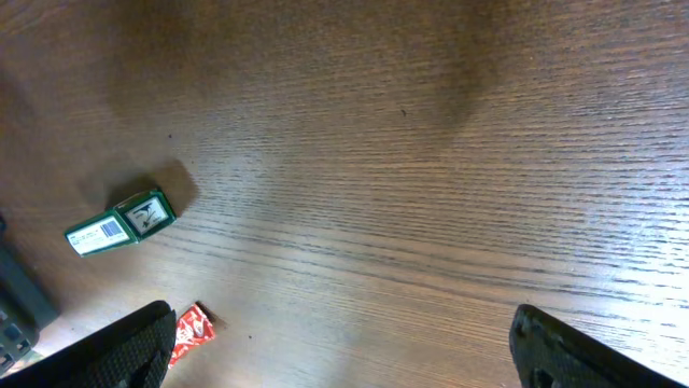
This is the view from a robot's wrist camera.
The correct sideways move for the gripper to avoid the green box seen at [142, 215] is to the right.
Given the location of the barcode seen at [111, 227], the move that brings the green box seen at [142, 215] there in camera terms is 2.0 cm left, 0.8 cm down and 0.1 cm back.
